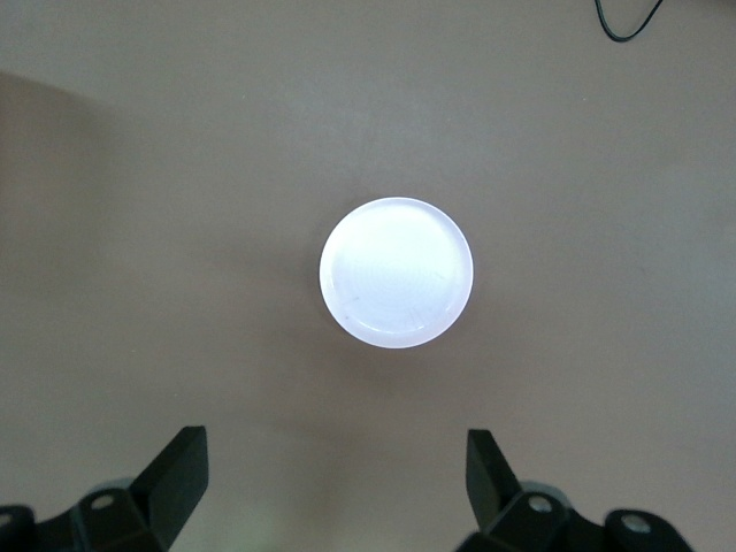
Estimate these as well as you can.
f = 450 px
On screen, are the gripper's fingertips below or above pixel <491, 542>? above
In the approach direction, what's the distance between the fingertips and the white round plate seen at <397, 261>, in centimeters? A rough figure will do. approx. 39 cm
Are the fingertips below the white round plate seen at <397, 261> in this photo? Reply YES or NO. YES
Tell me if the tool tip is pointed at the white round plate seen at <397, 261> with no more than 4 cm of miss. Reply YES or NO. NO
